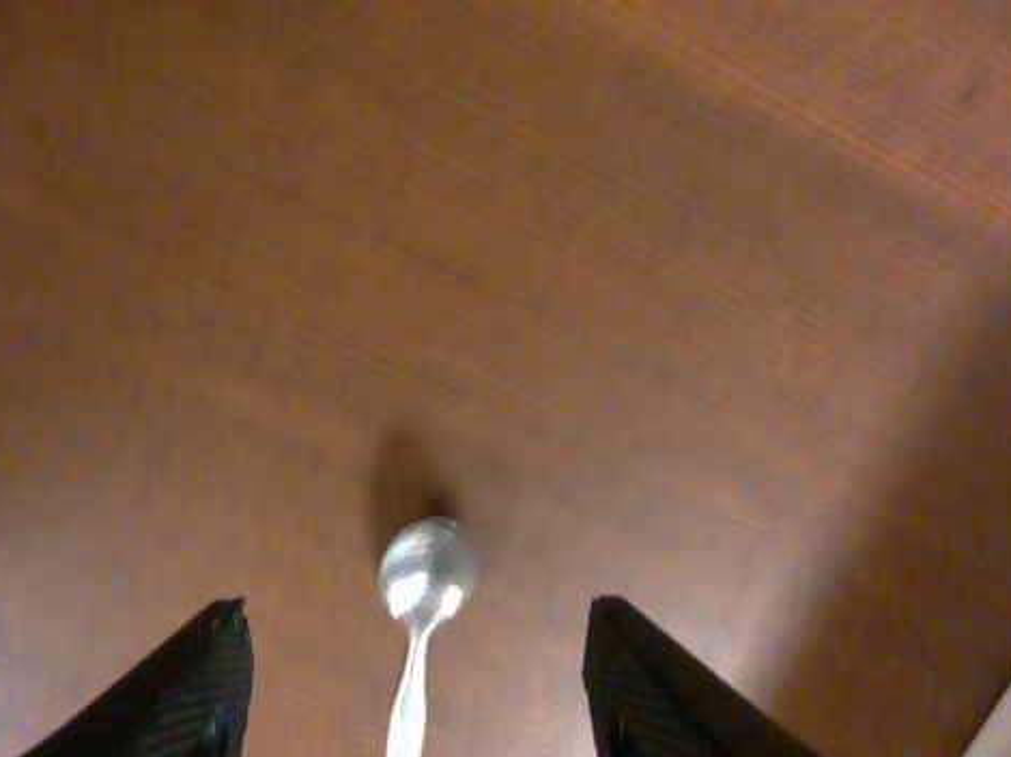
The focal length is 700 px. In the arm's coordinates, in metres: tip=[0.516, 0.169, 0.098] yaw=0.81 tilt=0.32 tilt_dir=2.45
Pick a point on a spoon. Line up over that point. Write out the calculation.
Spoon: at (429, 568)
Spot straight below the gripper: (428, 455)
Offset right in the image ~ 0.000 m
Offset up in the image ~ -0.030 m
Image right, in the arm's axes = (cos(yaw), sin(yaw)) = (cos(0.81), sin(0.81)) = (0.689, 0.724)
Image up, in the arm's axes = (-sin(yaw), cos(yaw)) = (-0.724, 0.689)
Move = offset right * image right + offset up * image up = 0.000 * (0.689, 0.724) + (-0.030) * (-0.724, 0.689) = (0.022, -0.021) m
Target = tip + move = (0.516, 0.169) + (0.022, -0.021) = (0.538, 0.148) m
Distance to move = sqrt(0.022**2 + (-0.021)**2) = 0.030 m
Already lined up (within 0.02 m)? 0.030 >= 0.02, so no
